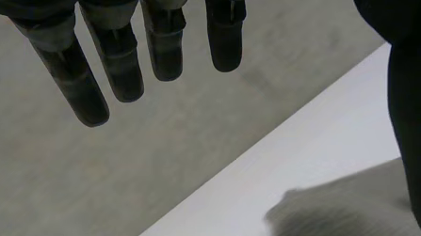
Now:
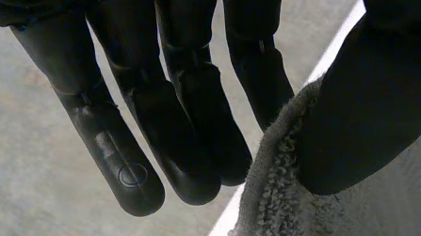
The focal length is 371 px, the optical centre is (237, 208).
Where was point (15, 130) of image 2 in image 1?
out of view
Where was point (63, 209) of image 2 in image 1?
out of view
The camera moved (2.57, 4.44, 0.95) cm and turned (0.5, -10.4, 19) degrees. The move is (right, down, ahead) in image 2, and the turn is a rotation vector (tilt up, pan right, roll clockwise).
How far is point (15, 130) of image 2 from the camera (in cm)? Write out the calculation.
Match in image 1: out of view, so can't triangulate
Depth by eye ≈ 63.3 cm
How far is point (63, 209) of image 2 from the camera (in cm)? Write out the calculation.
Match in image 1: out of view, so can't triangulate
Depth by eye ≈ 67.5 cm
